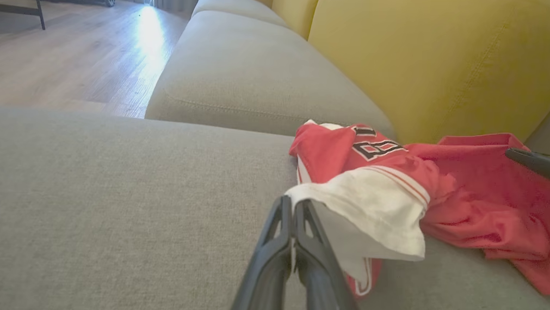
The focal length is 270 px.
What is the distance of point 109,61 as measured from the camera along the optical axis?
149.8 cm

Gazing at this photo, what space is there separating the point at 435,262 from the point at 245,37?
87.9cm

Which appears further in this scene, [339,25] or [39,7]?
[39,7]

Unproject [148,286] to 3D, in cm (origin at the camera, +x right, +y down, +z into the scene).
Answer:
(-7.8, 8.1, 15.9)

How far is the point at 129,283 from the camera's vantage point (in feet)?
0.52

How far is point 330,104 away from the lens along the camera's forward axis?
1.992ft

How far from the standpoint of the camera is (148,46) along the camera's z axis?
1875 millimetres

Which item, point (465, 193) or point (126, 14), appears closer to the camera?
point (465, 193)

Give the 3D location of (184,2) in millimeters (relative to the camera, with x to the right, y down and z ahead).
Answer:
(-1013, -1709, 3193)

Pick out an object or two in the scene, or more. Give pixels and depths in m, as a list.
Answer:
- yellow backrest (433, 55): 0.608 m

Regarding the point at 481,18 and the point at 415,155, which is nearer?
the point at 415,155

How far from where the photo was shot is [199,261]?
17.9 centimetres

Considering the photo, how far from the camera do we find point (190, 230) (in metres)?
0.20

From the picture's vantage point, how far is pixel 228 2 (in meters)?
1.78

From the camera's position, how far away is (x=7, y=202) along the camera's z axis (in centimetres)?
19.5

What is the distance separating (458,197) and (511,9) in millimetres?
480

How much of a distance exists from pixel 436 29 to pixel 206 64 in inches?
20.97

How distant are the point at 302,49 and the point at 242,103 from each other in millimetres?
570
